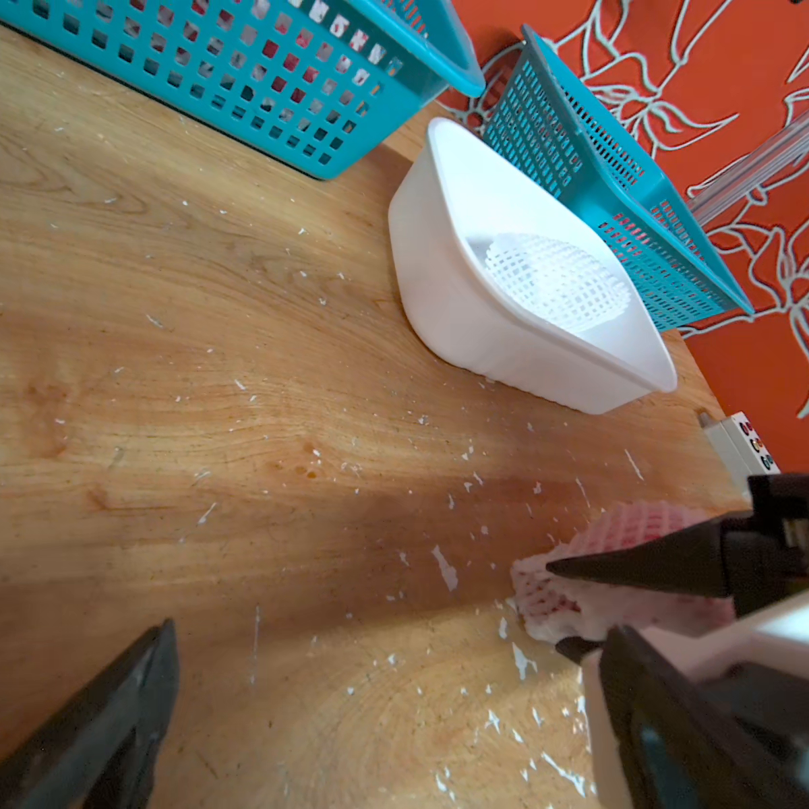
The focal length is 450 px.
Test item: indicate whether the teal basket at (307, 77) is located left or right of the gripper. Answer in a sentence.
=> It's left for the teal basket at (307, 77).
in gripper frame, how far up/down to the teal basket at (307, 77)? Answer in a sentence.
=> The TCP, moving up or down in the gripper's frame to center on the teal basket at (307, 77), needs to go 11.7 cm up.
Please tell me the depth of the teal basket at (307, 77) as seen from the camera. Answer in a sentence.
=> The camera is 22.9 cm from the teal basket at (307, 77).
